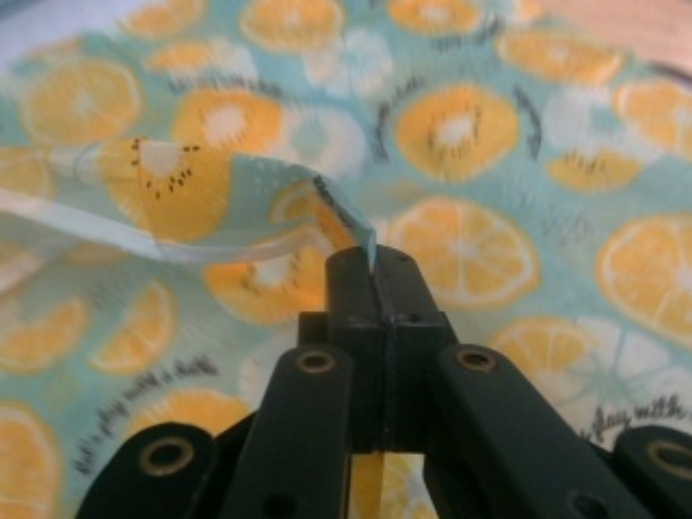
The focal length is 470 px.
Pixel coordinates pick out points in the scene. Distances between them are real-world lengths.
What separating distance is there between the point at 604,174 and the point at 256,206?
0.129 metres

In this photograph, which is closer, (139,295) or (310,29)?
(139,295)

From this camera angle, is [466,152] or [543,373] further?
[466,152]

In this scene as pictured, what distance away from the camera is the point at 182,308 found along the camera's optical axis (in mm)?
158

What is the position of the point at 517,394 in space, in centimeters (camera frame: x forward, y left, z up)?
(6.6, -2.3, -1.9)

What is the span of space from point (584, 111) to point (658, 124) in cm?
2.8

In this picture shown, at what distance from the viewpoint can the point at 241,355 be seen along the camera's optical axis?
0.150 meters

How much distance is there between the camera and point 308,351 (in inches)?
3.00

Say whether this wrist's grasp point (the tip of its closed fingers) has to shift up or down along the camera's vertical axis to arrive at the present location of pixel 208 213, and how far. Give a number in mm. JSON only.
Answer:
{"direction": "up", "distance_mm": 22}

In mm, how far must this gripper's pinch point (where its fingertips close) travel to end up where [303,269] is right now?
55

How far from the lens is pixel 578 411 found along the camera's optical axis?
0.139 metres

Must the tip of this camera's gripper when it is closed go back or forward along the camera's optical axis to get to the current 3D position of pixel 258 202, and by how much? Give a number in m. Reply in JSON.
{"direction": "forward", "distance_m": 0.044}

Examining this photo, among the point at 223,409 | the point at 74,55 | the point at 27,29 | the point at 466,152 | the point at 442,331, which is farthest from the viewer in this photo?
the point at 27,29

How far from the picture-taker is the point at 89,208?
160mm

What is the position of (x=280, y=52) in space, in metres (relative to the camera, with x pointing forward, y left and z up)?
(0.221, 0.032, 0.098)

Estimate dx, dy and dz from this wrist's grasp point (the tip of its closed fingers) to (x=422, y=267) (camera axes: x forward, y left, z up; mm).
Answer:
(55, -23, 4)

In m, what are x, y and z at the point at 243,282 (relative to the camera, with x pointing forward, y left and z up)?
(0.163, 0.036, -0.008)

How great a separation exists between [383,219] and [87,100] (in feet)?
0.469

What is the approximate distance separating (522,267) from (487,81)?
0.088 metres

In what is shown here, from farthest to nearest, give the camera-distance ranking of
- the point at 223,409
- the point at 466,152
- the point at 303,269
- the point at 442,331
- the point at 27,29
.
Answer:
the point at 27,29 > the point at 466,152 > the point at 303,269 > the point at 223,409 > the point at 442,331

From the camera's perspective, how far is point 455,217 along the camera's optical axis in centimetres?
17.6

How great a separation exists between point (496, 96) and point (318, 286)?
0.113 metres

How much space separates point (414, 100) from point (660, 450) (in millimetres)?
171

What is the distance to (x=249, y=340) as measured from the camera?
0.502ft

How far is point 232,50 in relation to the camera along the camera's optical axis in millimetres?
221

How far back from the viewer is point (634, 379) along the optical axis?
0.143 meters
